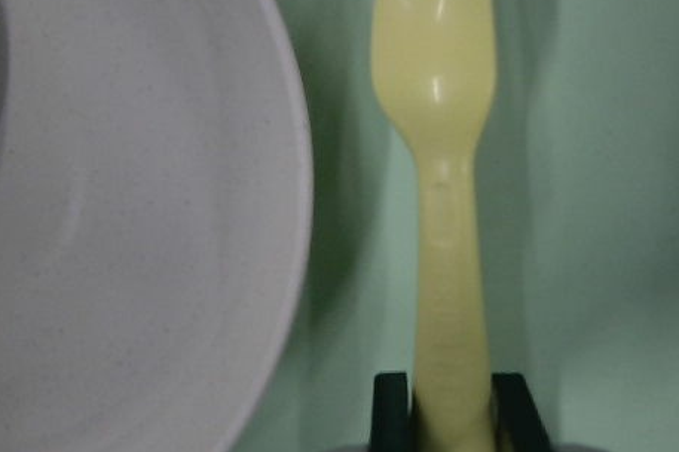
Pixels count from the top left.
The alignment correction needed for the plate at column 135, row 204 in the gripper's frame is 80 mm to the left and 47 mm up.
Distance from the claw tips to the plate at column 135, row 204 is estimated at 95 mm.
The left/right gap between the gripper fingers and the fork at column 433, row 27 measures 4 mm to the left.
